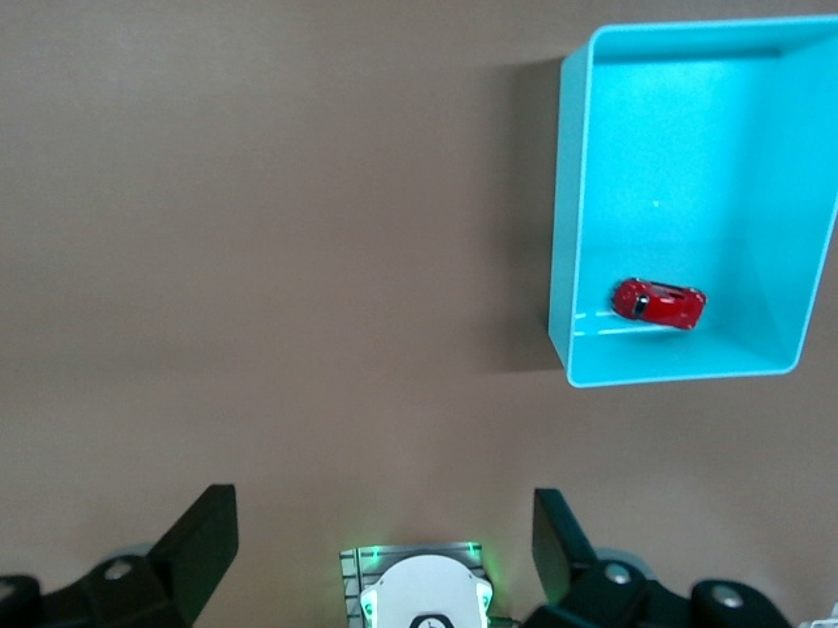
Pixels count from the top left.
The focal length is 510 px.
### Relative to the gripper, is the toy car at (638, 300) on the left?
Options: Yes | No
No

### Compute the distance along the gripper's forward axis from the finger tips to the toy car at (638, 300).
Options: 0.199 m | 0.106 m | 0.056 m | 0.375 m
0.375 m

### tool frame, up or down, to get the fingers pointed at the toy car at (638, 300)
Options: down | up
up

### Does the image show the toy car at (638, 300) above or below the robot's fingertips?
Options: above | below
above

